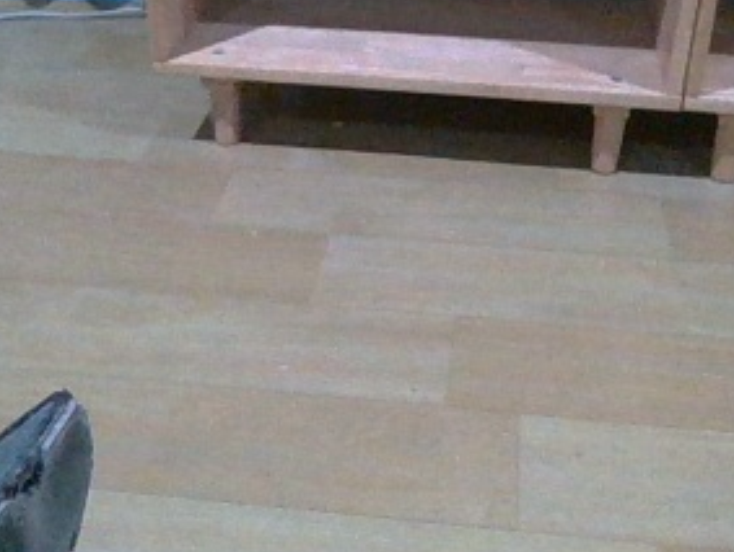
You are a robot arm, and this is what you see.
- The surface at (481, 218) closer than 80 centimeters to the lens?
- no
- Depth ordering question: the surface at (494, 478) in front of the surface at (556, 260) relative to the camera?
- yes
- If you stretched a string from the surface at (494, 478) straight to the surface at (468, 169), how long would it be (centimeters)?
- around 47.6 centimeters
